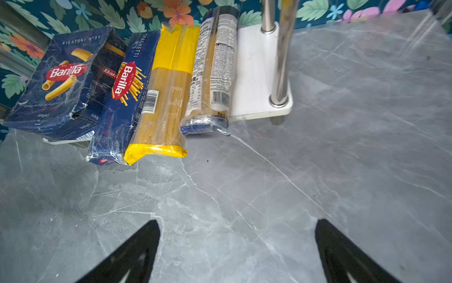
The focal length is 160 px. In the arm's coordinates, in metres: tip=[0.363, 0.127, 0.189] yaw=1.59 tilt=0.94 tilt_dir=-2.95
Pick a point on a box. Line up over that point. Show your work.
Box: at (58, 108)
Where the gripper would land: (260, 222)
Error right in the picture ≈ -0.298 m
Error up in the picture ≈ 0.155 m
Picture right, in the arm's axes = (cos(yaw), sin(yaw)) = (cos(1.59), sin(1.59)) = (-0.019, 1.000)
Picture up, in the arm's axes = (-sin(yaw), cos(yaw)) = (-1.000, -0.019)
Move = error right × picture right + error up × picture up = -0.298 × (-0.019, 1.000) + 0.155 × (-1.000, -0.019) = (-0.149, -0.301) m
New position = tip + move = (0.363, 0.127) + (-0.149, -0.301) = (0.214, -0.174) m
Length of the move = √((-0.149)² + (-0.301)²) = 0.336 m
Lined up before moving (within 0.02 m)? 0.336 ≥ 0.02, so no
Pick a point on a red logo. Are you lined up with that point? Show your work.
Red logo: at (126, 76)
Where the gripper would land: (260, 222)
Error right in the picture ≈ -0.213 m
Error up in the picture ≈ 0.221 m
Picture right, in the arm's axes = (cos(yaw), sin(yaw)) = (cos(1.59), sin(1.59)) = (-0.019, 1.000)
Picture up, in the arm's axes = (-sin(yaw), cos(yaw)) = (-1.000, -0.019)
Move = error right × picture right + error up × picture up = -0.213 × (-0.019, 1.000) + 0.221 × (-1.000, -0.019) = (-0.217, -0.217) m
New position = tip + move = (0.363, 0.127) + (-0.217, -0.217) = (0.146, -0.090) m
Length of the move = √((-0.217)² + (-0.217)²) = 0.307 m
Lined up (within 0.02 m)? 0.307 ≥ 0.02, so no
